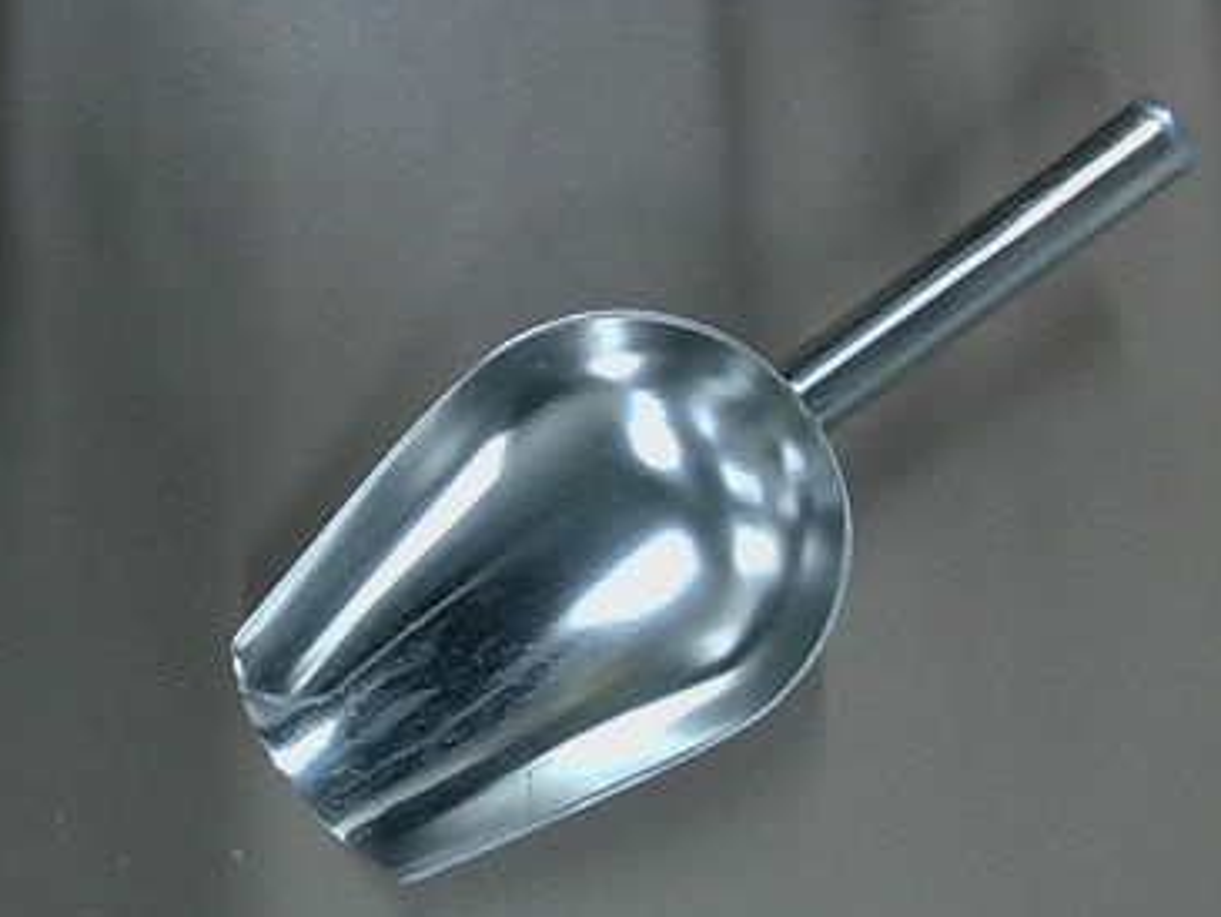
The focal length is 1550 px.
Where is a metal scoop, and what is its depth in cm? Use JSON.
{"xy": [580, 580], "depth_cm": 36.0}
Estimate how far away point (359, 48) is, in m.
0.381
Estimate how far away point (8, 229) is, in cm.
38.2
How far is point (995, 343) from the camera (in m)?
0.378
